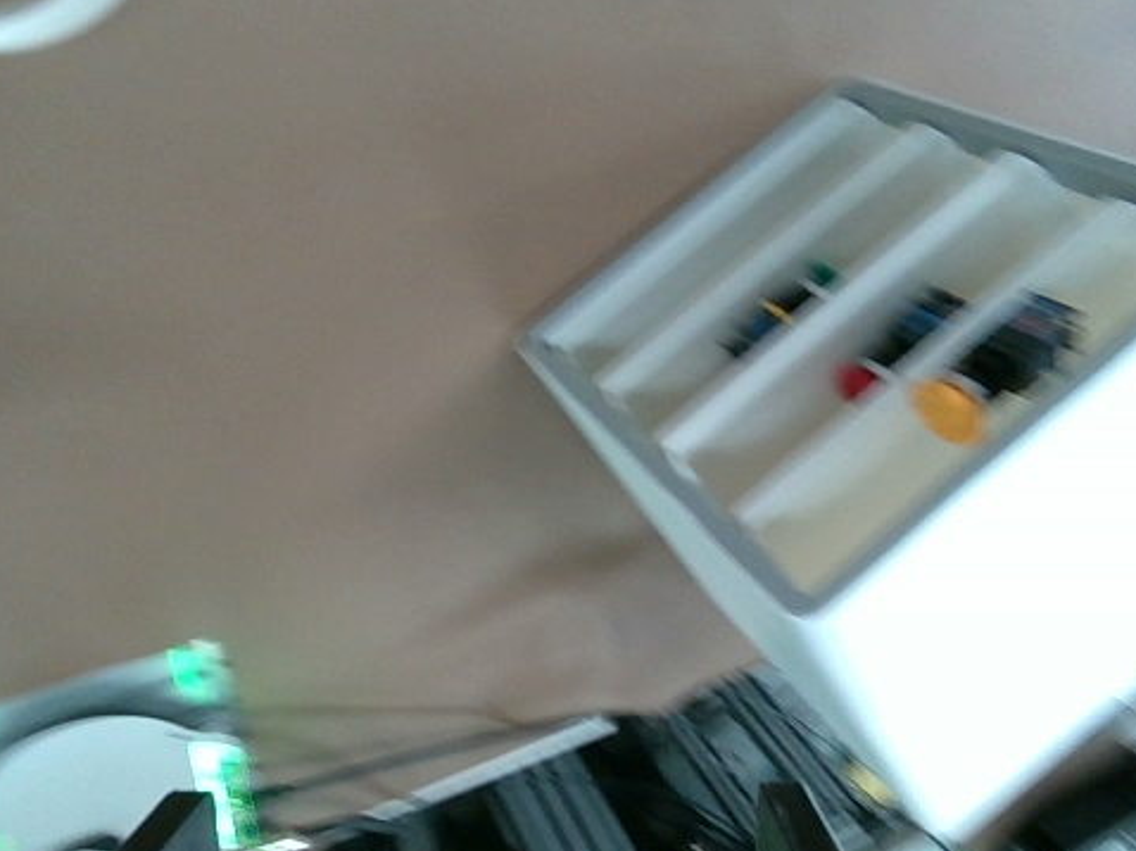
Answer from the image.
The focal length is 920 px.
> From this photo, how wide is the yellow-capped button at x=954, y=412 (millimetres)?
About 31 mm across.
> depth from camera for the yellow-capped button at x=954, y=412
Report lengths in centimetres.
The depth is 43.2 cm.
